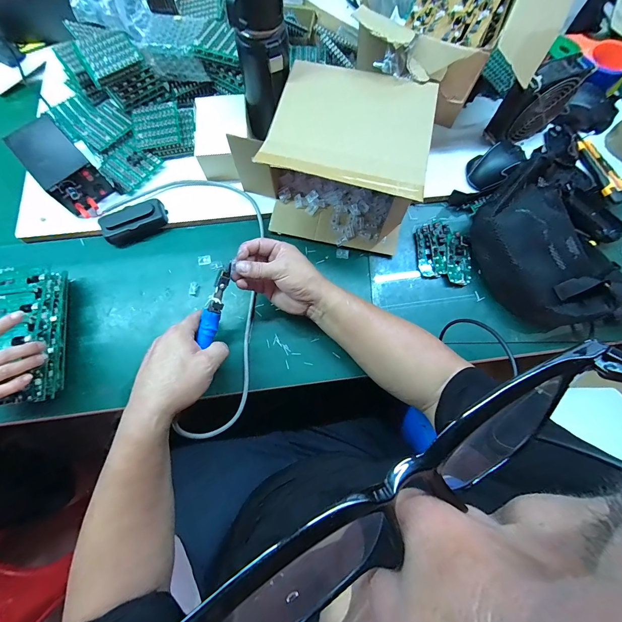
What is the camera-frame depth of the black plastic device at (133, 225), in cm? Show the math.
Opposite edges: (103, 235), (166, 210)
Actual size parallel to the image plane ≈ 11.8 cm
Size in pixels = sqrt((166 - 103)^2 + (235 - 210)^2) = 68 px
Focal length ≈ 310 px
Depth = focal length * actual size / size in pixels = 310 * 11.8 / 68 = 53.8 cm
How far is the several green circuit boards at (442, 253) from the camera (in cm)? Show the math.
Opposite edges: (436, 220), (436, 278)
Actual size parallel to the image plane ≈ 9.9 cm
Size in pixels = 278 - 220 = 58 px
Depth = focal length * actual size / size in pixels = 310 * 9.9 / 58 = 52.9 cm
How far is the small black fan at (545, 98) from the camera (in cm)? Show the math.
Opposite edges: (491, 142), (579, 54)
Actual size parallel to the image plane ≈ 21.5 cm
Size in pixels = sqrt((579 - 491)^2 + (142 - 54)^2) = 124 px
Depth = focal length * actual size / size in pixels = 310 * 21.5 / 124 = 53.8 cm
